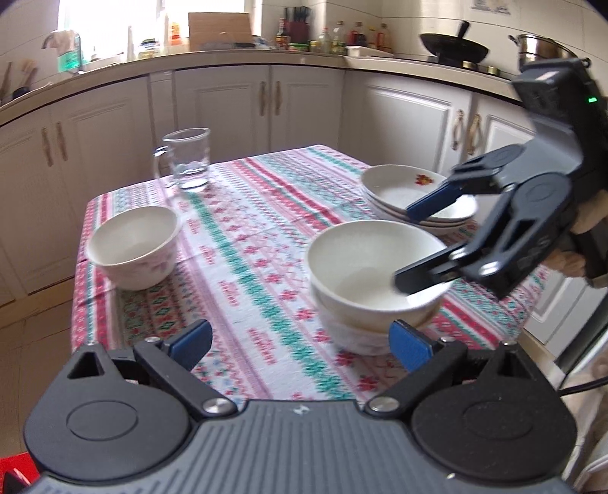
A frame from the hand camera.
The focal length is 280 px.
Need the farther of the surface at (182,44) and the surface at (281,227) from the camera. Answer in a sentence.
Depth comparison of the surface at (182,44) and the surface at (281,227): the farther is the surface at (182,44).

How far is the surface at (281,227) located from the surface at (139,76) in inches? Answer in a sentence.
The straight-line distance between the surface at (281,227) and the surface at (139,76) is 31.6 inches.

please estimate depth for the surface at (334,161)
Use inches. Answer in a sentence.
The photo places the surface at (334,161) at a depth of 22.7 inches.

